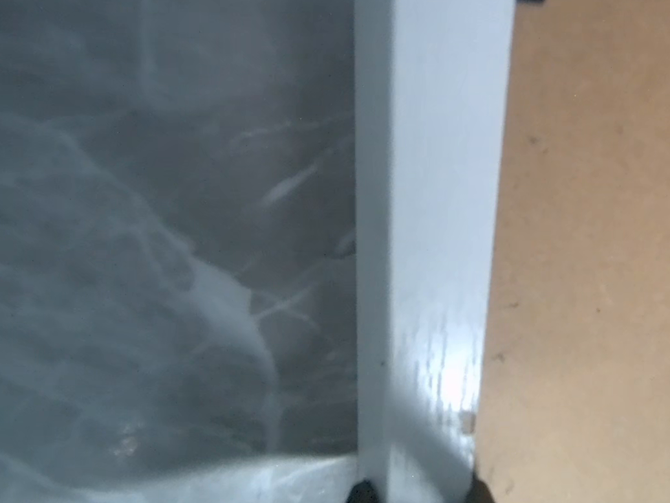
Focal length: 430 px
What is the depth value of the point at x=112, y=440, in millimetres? 94mm
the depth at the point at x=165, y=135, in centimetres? 7.9cm
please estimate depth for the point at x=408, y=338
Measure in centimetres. 6.8cm
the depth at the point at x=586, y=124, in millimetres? 71mm
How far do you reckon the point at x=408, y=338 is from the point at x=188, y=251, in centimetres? 4.3cm
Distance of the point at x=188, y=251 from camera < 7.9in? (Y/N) Y
